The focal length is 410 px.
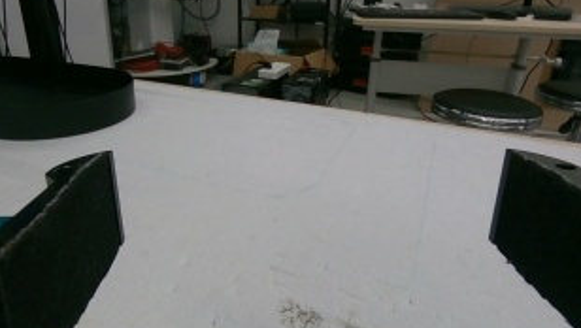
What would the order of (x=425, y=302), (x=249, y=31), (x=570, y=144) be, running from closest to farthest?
1. (x=425, y=302)
2. (x=570, y=144)
3. (x=249, y=31)

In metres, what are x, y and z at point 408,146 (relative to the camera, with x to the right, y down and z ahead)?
(0.100, -0.016, 0.360)

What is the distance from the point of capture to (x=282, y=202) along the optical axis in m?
0.262

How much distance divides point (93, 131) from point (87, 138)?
16mm

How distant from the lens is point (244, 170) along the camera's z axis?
303mm

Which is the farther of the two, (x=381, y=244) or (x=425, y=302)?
(x=381, y=244)

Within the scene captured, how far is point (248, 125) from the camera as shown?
39.0 centimetres

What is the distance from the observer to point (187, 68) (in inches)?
98.37

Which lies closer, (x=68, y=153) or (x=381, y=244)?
(x=381, y=244)

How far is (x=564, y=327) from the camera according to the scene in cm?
18.1

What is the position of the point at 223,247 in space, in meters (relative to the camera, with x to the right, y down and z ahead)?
(-0.036, 0.045, 0.218)

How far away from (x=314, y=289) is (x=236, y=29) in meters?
3.273

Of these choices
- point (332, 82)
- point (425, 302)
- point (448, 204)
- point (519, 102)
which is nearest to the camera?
point (425, 302)

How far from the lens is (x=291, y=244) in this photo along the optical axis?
0.732ft

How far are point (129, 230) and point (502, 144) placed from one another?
1.041 feet

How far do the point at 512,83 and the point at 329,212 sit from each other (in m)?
1.758

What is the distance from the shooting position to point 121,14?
2564 millimetres

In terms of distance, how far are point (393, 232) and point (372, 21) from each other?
121.1cm

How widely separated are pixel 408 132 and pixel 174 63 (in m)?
2.348

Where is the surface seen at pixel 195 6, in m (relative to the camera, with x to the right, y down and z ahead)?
(-0.754, -1.247, 3.159)

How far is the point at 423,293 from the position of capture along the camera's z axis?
0.195 m

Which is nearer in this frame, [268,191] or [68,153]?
[268,191]

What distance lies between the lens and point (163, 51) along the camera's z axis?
254.7 cm
